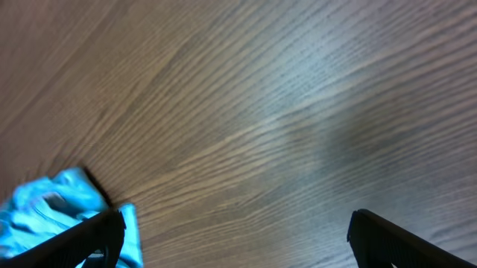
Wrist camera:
### How far left/right must the TCP travel to sit in line with the blue cloth at [50, 204], in centimetres? No need to be exact.
Approximately 29 centimeters to the left.

### Tell me whether the jaws would still fall short of the blue cloth at [50, 204] once pushed 29 centimeters along their axis. Write 1 for yes and 0 for no.
0

